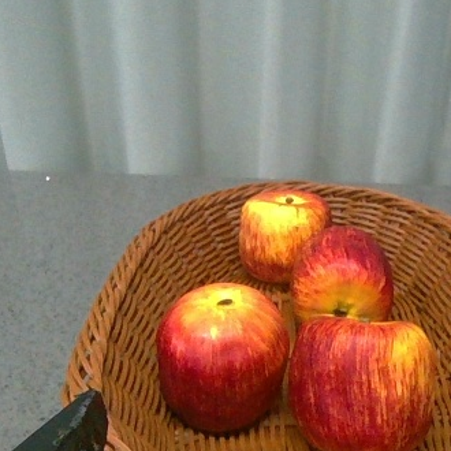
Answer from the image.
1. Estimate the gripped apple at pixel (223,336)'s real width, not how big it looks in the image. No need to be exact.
The gripped apple at pixel (223,336) is approximately 64 mm in width.
